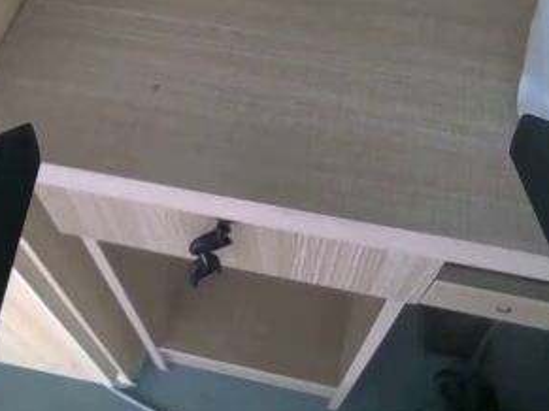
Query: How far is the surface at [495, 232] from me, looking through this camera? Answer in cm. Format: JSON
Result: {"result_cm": 36.3}
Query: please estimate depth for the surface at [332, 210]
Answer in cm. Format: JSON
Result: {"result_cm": 36.4}
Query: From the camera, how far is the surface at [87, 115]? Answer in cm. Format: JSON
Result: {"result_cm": 38.6}
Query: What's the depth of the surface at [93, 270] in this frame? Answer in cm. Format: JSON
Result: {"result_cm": 67.0}
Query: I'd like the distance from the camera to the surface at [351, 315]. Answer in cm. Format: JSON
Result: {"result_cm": 91.3}
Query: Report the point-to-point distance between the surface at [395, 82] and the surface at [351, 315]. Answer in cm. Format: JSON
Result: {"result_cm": 55.7}
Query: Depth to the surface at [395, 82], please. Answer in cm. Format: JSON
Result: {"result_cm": 41.1}
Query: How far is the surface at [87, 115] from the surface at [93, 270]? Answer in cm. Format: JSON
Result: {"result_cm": 32.3}
